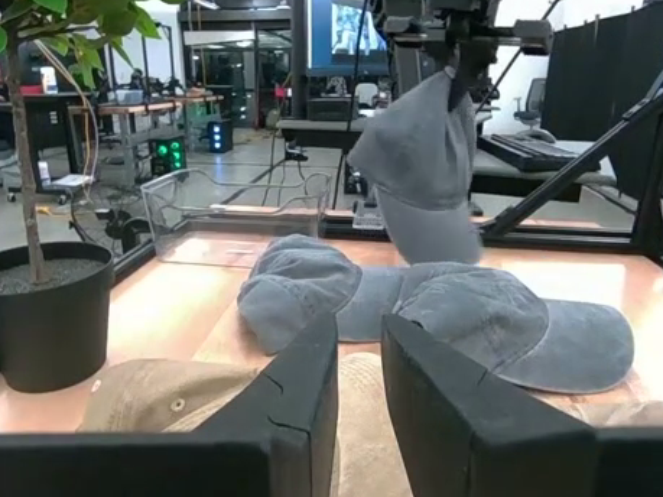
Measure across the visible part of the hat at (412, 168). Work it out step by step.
Actual size ≈ 12.2 cm
Edge pixels: (360, 170), (471, 166)
Apparent size = √((471 - 360)² + (170 - 166)²) = 111 px
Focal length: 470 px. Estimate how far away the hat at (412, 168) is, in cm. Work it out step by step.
Depth = focal length × actual size / apparent size = 470 × 12.2 / 111 = 51.7 cm
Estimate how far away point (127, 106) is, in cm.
337.5
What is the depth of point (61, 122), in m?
3.54
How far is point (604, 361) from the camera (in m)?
0.39
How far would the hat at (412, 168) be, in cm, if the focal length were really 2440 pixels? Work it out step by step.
Depth = focal length × actual size / apparent size = 2440 × 12.2 / 111 = 268.2 cm
